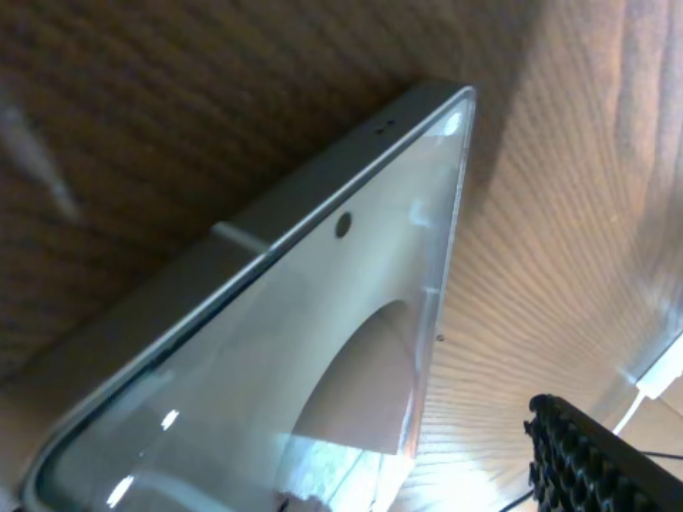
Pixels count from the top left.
**Question:** Tell me how far into the scene the spot at pixel column 343, row 144 sits, measured from the camera.
**Answer:** Around 7.5 cm.

**Question:** How much distance separates the camera from the spot at pixel column 584, row 36?
**Answer:** Around 9.7 cm.

**Question:** Q: distance between the spot at pixel column 295, row 225 and the spot at pixel column 343, row 144?
**Answer:** Around 1.8 cm.

**Question:** From where this photo was taken, how far away is the spot at pixel column 295, row 225?
**Answer:** Around 6.6 cm.

**Question:** Find the depth of the spot at pixel column 493, row 475.
**Answer:** Around 35.1 cm.

**Question:** If I'm looking through this camera, how far away is the spot at pixel column 86, row 249?
**Answer:** Around 6.5 cm.

